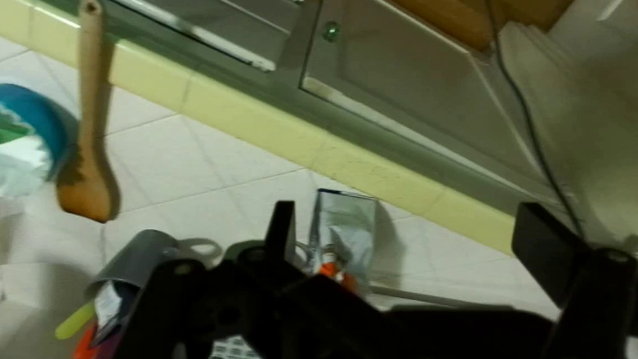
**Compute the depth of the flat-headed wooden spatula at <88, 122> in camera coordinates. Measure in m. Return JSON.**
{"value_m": 0.449}

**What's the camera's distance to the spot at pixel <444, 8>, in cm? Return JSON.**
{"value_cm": 125.3}

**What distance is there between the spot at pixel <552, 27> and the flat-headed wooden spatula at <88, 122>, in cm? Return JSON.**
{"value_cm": 136.9}

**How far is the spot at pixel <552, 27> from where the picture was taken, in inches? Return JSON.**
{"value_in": 50.6}

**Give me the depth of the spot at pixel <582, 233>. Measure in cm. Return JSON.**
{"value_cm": 64.2}

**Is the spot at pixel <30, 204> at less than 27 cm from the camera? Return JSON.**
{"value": false}

